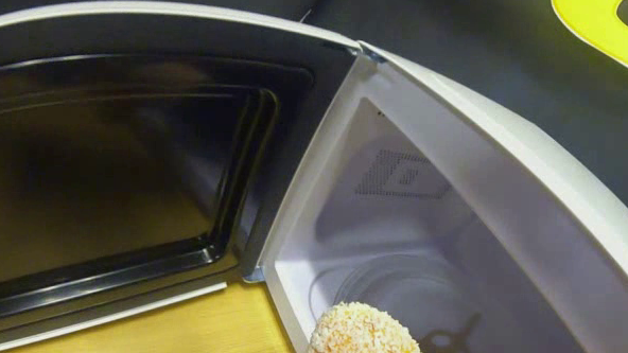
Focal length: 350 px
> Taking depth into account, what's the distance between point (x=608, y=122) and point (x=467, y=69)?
Around 27.4 cm.
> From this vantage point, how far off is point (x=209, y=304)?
Its depth is about 27.3 cm.
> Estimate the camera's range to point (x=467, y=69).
Approximately 55.7 cm.
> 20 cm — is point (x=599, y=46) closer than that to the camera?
Nope
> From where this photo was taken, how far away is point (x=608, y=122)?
Close to 36.2 cm.
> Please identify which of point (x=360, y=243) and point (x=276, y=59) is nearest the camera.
Looks like point (x=276, y=59).
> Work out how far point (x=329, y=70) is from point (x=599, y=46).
Estimated: 47.9 cm.
